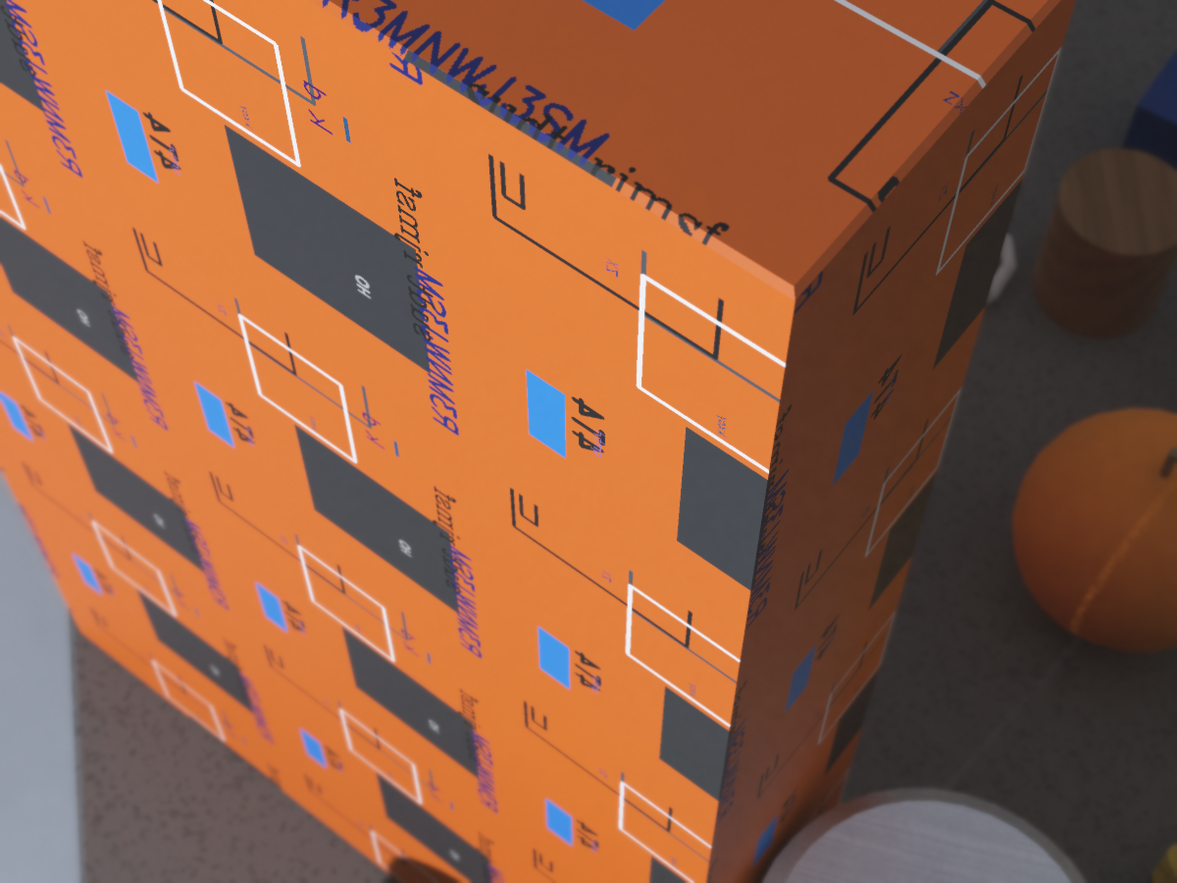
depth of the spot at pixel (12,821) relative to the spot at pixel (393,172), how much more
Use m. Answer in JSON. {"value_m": 1.067}
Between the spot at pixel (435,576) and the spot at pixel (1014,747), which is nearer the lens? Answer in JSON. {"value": "spot at pixel (435,576)"}
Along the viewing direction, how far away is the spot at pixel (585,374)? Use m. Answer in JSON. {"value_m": 0.234}
